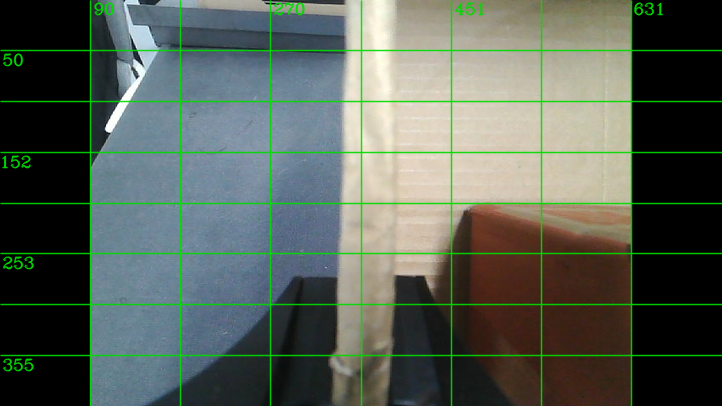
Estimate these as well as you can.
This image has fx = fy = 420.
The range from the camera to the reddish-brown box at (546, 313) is 156 mm.
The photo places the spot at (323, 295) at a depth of 97 mm.
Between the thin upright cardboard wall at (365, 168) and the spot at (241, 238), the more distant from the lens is the spot at (241, 238).
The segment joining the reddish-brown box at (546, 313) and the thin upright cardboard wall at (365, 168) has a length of 123 mm.
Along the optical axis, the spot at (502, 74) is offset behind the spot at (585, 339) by 114 mm.
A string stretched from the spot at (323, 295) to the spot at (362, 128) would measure 45 mm.
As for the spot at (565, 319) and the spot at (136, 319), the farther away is the spot at (136, 319).
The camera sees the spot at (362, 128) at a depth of 70 mm.
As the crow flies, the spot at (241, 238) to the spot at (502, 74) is 410 mm.
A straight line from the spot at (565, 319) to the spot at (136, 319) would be 476 mm long.
